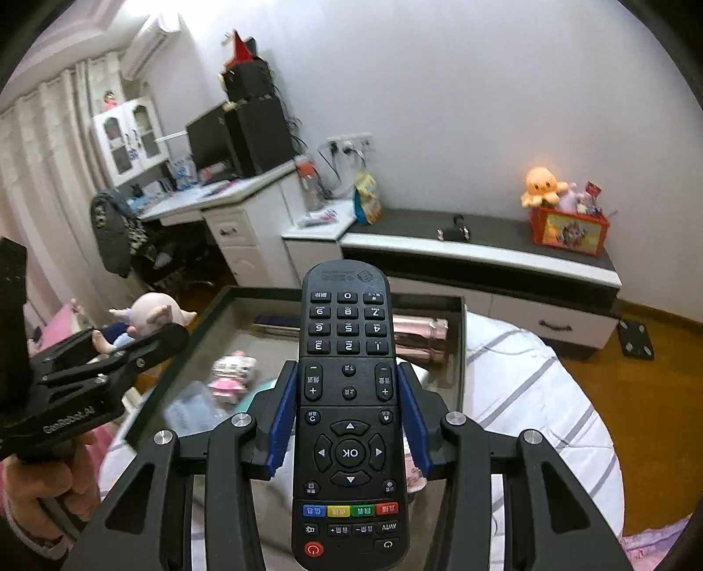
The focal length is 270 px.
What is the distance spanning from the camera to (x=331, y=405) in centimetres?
10.0

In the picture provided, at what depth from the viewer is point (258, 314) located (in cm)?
32.5

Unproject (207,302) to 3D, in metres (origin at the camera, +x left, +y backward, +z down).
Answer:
(0.964, -1.716, 0.012)

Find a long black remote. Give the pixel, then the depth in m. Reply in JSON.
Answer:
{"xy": [349, 417], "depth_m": 0.097}

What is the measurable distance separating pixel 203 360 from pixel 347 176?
1208 millimetres

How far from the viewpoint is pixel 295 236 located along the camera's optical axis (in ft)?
3.883

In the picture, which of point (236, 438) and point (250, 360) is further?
point (250, 360)

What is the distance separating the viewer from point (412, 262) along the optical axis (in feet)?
3.308

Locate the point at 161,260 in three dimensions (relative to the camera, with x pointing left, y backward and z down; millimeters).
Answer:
(1209, -1470, -266)

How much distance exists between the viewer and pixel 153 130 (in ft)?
4.933

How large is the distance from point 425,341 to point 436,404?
0.462ft

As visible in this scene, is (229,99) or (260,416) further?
(229,99)

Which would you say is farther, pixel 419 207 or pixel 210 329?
pixel 419 207

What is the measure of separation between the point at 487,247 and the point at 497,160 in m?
0.403

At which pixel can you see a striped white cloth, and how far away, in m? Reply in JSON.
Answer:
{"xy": [541, 409], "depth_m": 0.174}

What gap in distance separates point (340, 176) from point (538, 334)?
3.858 feet

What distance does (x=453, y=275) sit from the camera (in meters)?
0.954

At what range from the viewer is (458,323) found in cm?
22.4

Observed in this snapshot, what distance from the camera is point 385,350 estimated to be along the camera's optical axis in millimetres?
114
